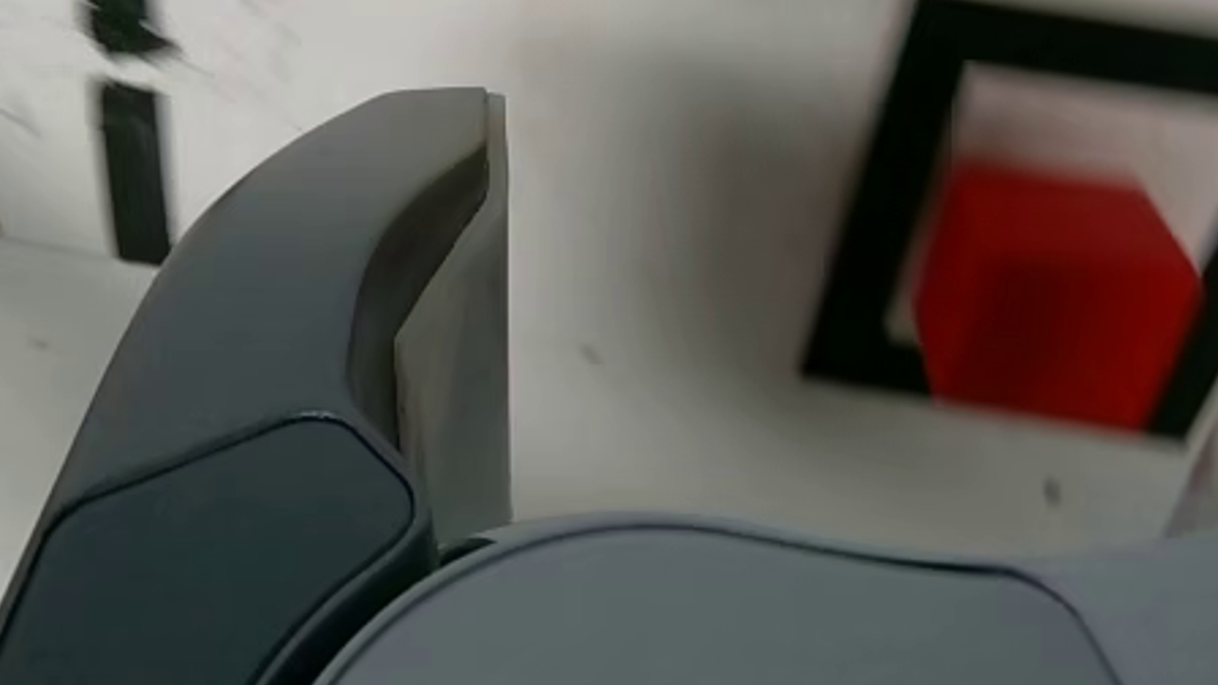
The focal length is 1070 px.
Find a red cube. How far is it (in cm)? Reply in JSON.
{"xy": [1058, 294], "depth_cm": 20.3}
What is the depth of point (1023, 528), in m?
0.280
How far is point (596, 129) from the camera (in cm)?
24.8
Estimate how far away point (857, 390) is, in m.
0.269
